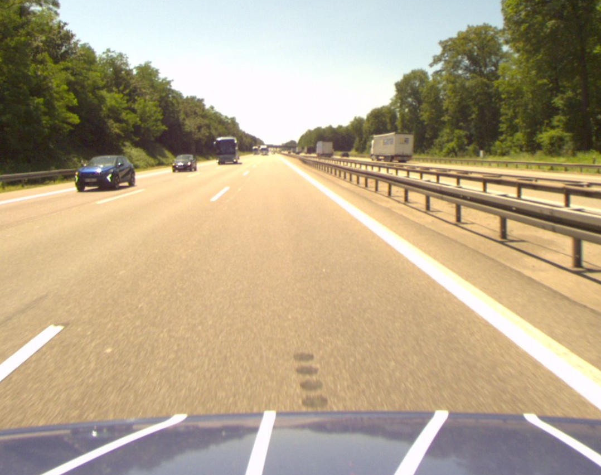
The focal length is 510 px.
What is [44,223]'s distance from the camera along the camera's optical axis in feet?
40.6

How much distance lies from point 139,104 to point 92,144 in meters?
17.8

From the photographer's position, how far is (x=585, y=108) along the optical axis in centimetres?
5658

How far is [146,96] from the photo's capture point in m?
72.6

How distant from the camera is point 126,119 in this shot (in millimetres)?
53756

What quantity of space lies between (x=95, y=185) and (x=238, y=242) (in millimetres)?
14863

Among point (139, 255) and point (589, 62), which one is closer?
point (139, 255)

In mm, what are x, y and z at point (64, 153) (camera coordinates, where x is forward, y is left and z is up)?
(41045, 20129, 7178)

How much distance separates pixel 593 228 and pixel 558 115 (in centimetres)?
6780

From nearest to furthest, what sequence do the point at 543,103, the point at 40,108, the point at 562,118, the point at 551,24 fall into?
1. the point at 40,108
2. the point at 551,24
3. the point at 562,118
4. the point at 543,103

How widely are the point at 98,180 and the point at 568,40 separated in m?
61.6

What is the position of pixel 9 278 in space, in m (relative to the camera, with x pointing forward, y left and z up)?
(7.06, 4.14, -0.55)

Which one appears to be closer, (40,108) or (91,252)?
(91,252)

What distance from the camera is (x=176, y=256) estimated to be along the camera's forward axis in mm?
8233

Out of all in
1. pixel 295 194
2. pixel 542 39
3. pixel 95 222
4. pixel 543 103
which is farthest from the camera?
pixel 543 103

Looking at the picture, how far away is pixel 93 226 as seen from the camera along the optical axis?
11851 mm

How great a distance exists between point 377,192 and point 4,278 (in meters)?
13.4

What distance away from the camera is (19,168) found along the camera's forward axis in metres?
30.3

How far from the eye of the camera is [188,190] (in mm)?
21396

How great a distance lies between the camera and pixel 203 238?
384 inches

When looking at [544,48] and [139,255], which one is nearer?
[139,255]

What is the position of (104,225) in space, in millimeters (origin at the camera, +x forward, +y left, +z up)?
(11891, 4726, 318)

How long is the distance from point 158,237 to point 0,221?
20.1 ft
